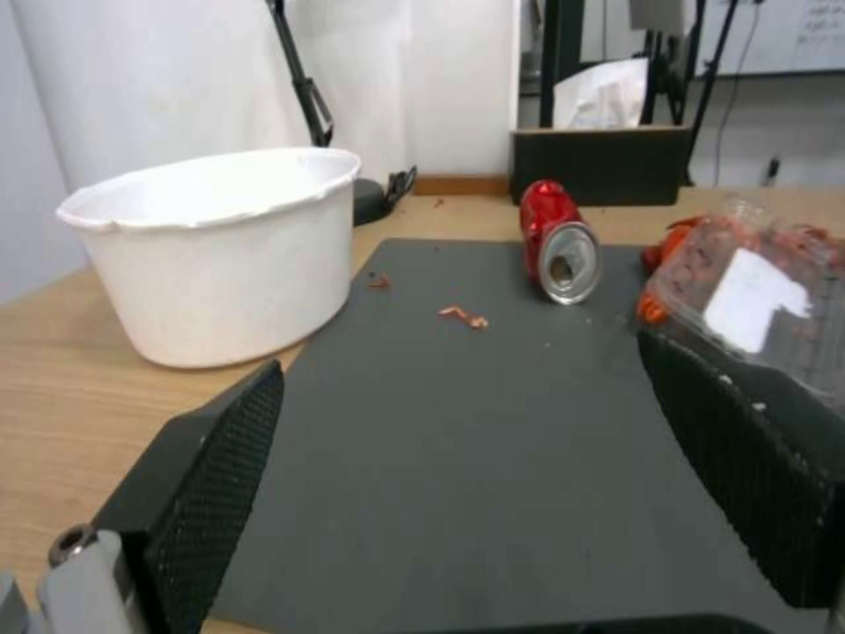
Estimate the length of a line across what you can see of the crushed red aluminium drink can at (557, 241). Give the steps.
True size ~ 6.4 cm
Opposite edges: (524, 245), (596, 238)
Size in the image = sqrt((596 - 524)**2 + (245 - 238)**2) = 72 px
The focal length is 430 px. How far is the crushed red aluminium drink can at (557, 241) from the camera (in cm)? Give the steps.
Depth = focal length * true size / size in the image = 430 * 6.4 / 72 = 38.2 cm
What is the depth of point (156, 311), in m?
0.30
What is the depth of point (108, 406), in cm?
30.0
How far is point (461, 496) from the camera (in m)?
0.22
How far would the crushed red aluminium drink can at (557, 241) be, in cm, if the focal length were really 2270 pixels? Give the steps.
Depth = focal length * true size / size in the image = 2270 * 6.4 / 72 = 201.8 cm
